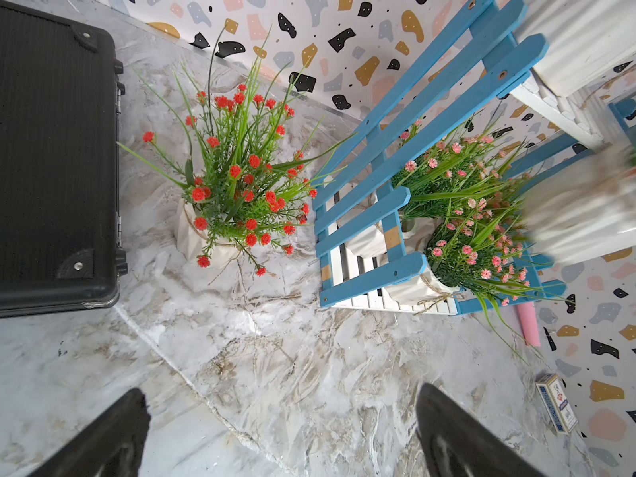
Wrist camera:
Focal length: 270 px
Say whether the arm needs to shift left or right to align with the black case at (x=12, y=86).
Answer:
left
how far forward along the gripper's axis is the black case at (x=12, y=86) relative to the finger tips
Use cm.
Answer:
21.7
